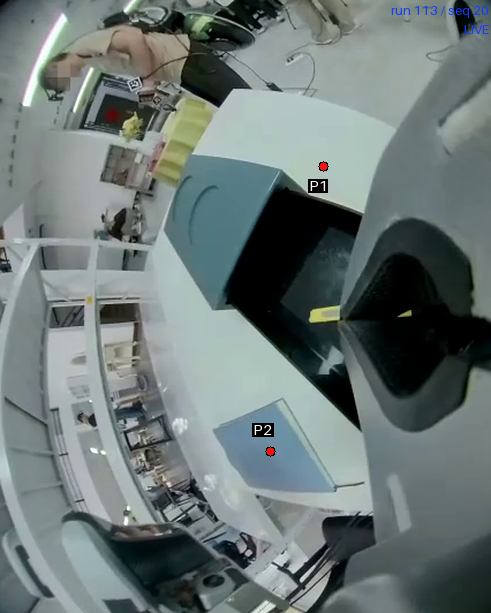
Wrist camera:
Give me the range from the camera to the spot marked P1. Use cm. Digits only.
15.9
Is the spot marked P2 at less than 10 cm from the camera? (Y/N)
N
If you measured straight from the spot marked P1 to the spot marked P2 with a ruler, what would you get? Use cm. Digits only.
38.2
